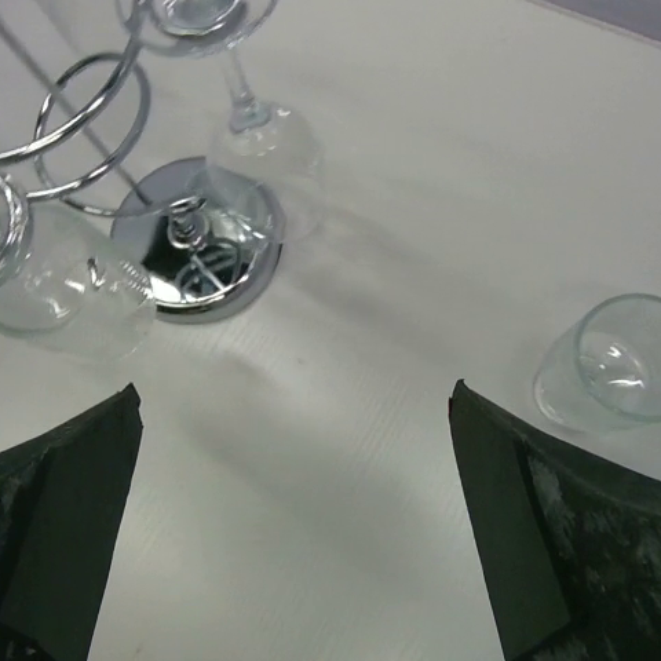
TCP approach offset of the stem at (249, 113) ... 20.3 cm
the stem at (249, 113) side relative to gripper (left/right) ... left
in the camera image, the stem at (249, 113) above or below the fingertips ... above
